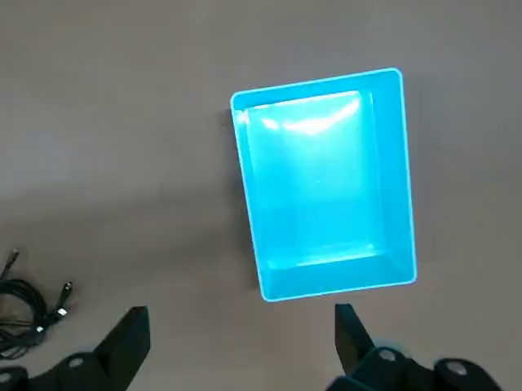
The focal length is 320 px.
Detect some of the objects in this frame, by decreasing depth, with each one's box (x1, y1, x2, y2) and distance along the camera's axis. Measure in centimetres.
black cable: [0, 249, 73, 360], 61.4 cm
blue plastic bin: [231, 68, 417, 301], 55.2 cm

